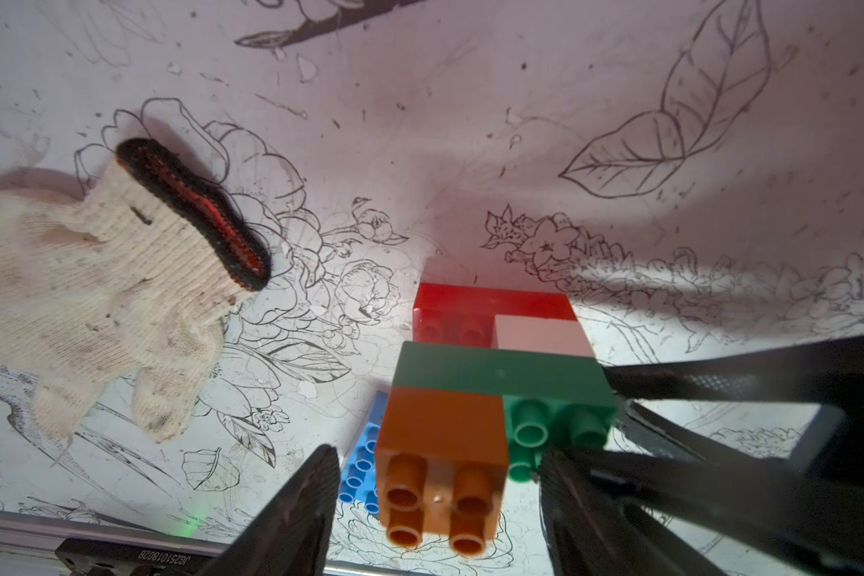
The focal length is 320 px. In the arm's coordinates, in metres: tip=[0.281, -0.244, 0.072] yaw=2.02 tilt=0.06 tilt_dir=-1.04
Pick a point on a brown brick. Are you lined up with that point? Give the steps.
Brown brick: at (440, 433)
Spot straight below the gripper: (442, 465)
Offset right in the image ≈ 0.000 m
Offset up in the image ≈ 0.021 m
Image right, in the arm's axes = (cos(yaw), sin(yaw)) = (cos(2.02), sin(2.02)) = (-0.434, 0.901)
Image up, in the arm's axes = (-sin(yaw), cos(yaw)) = (-0.901, -0.434)
Move = offset right * image right + offset up * image up = 0.000 * (-0.434, 0.901) + 0.021 * (-0.901, -0.434) = (-0.019, -0.009) m
Target = tip + move = (0.281, -0.244) + (-0.019, -0.009) = (0.262, -0.253) m
Length of the move = sqrt((-0.019)^2 + (-0.009)^2) = 0.021 m
Lined up (within 0.02 m)? 0.021 >= 0.02, so no
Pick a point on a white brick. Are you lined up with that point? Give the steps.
White brick: at (539, 335)
Spot straight below the gripper: (442, 465)
Offset right in the image ≈ 0.032 m
Offset up in the image ≈ 0.021 m
Image right, in the arm's axes = (cos(yaw), sin(yaw)) = (cos(2.02), sin(2.02)) = (-0.434, 0.901)
Image up, in the arm's axes = (-sin(yaw), cos(yaw)) = (-0.901, -0.434)
Move = offset right * image right + offset up * image up = 0.032 * (-0.434, 0.901) + 0.021 * (-0.901, -0.434) = (-0.033, 0.020) m
Target = tip + move = (0.281, -0.244) + (-0.033, 0.020) = (0.248, -0.224) m
Length of the move = sqrt((-0.033)^2 + 0.020^2) = 0.039 m
Lined up (within 0.02 m)? 0.039 >= 0.02, so no
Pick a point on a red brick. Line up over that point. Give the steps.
Red brick: at (490, 304)
Spot straight below the gripper: (442, 465)
Offset right in the image ≈ 0.017 m
Offset up in the image ≈ 0.022 m
Image right, in the arm's axes = (cos(yaw), sin(yaw)) = (cos(2.02), sin(2.02)) = (-0.434, 0.901)
Image up, in the arm's axes = (-sin(yaw), cos(yaw)) = (-0.901, -0.434)
Move = offset right * image right + offset up * image up = 0.017 * (-0.434, 0.901) + 0.022 * (-0.901, -0.434) = (-0.027, 0.006) m
Target = tip + move = (0.281, -0.244) + (-0.027, 0.006) = (0.254, -0.238) m
Length of the move = sqrt((-0.027)^2 + 0.006^2) = 0.028 m
Already lined up (within 0.02 m)? 0.028 >= 0.02, so no
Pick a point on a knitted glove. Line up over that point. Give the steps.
Knitted glove: at (111, 280)
Spot straight below the gripper: (442, 465)
Offset right in the image ≈ -0.149 m
Offset up in the image ≈ 0.025 m
Image right, in the arm's axes = (cos(yaw), sin(yaw)) = (cos(2.02), sin(2.02)) = (-0.434, 0.901)
Image up, in the arm's axes = (-sin(yaw), cos(yaw)) = (-0.901, -0.434)
Move = offset right * image right + offset up * image up = -0.149 * (-0.434, 0.901) + 0.025 * (-0.901, -0.434) = (0.042, -0.145) m
Target = tip + move = (0.281, -0.244) + (0.042, -0.145) = (0.323, -0.389) m
Length of the move = sqrt(0.042^2 + (-0.145)^2) = 0.151 m
Already lined up (within 0.02 m)? 0.151 >= 0.02, so no
